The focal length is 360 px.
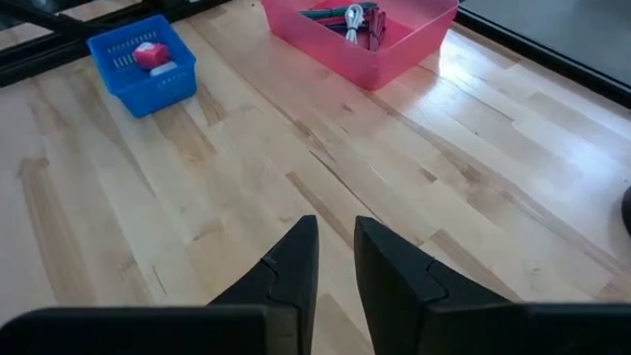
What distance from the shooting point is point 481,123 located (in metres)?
0.45

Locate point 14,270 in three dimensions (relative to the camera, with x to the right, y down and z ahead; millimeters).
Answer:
(-301, 93, 347)

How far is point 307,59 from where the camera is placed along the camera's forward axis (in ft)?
1.77

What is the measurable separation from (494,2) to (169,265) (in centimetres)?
64.7

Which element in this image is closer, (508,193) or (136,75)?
(508,193)

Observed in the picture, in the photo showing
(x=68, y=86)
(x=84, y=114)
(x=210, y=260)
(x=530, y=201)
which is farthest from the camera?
(x=68, y=86)

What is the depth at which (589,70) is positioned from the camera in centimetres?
48.9

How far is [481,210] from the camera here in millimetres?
373

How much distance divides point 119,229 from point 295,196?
0.621ft

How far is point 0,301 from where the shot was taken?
1.076ft

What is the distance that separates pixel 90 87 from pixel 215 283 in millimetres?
386

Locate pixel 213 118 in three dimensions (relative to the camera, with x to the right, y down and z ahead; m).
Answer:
(-0.136, -0.078, 0.470)

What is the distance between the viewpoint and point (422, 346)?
0.205 ft

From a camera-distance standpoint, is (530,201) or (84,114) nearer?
(530,201)

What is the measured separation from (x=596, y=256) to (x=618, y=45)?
1.211 feet

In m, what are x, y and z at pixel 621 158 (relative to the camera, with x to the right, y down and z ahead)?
(0.348, -0.022, 0.410)

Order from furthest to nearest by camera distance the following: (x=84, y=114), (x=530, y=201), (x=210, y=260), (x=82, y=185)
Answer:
(x=84, y=114) > (x=82, y=185) > (x=530, y=201) > (x=210, y=260)

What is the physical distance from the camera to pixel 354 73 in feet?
1.60

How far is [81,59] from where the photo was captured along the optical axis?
563 millimetres

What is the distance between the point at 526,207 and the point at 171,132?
0.42 metres

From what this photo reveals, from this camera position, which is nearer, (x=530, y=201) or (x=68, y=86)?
(x=530, y=201)

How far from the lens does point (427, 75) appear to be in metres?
0.51

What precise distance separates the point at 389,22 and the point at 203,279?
0.49m
